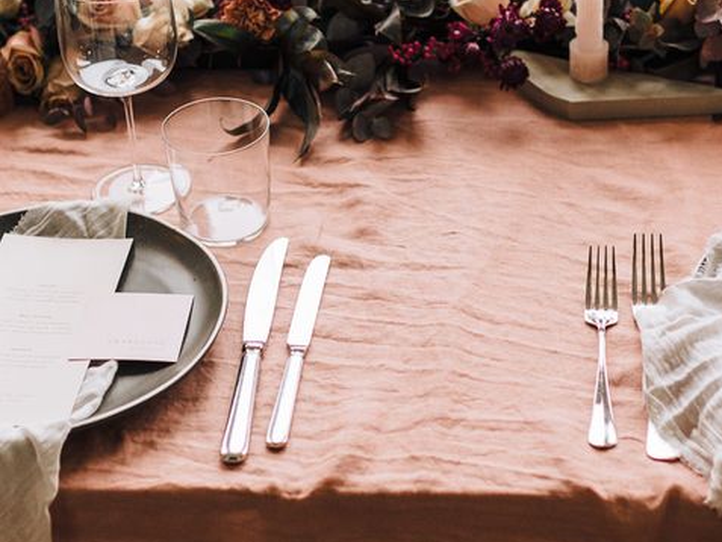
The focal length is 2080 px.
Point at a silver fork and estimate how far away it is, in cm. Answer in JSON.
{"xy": [645, 297], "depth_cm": 154.6}
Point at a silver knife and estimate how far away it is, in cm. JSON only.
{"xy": [252, 348], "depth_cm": 148.8}
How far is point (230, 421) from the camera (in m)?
1.429
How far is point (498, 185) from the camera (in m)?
1.692
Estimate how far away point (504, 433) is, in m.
1.436
